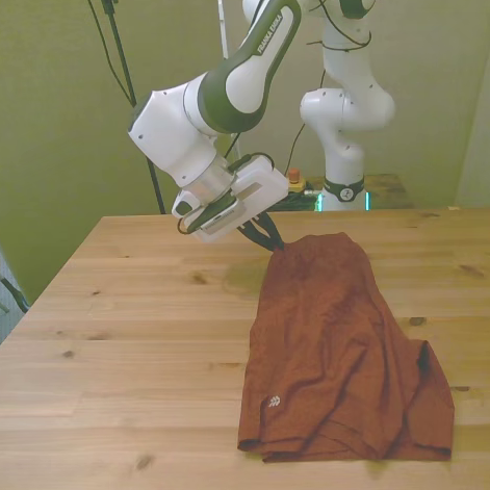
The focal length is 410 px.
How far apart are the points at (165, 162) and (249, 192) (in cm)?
14.3
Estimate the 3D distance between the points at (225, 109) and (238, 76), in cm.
5.0
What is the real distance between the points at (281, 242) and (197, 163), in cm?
22.5
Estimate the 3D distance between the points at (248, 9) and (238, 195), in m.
0.31
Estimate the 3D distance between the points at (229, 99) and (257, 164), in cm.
12.8
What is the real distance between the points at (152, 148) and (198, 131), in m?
0.08
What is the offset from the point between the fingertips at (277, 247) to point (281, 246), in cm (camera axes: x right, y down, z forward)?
0.8, -0.2, -1.7
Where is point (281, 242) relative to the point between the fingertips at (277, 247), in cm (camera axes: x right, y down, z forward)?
0.8, -0.8, -1.7
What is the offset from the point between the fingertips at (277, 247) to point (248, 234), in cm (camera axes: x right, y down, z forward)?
-5.3, -2.3, -3.2
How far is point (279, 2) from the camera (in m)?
0.63
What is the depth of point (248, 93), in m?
0.58
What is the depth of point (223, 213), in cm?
72.3
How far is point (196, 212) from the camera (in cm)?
71.1
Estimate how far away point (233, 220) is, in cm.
73.1
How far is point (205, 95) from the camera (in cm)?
57.1
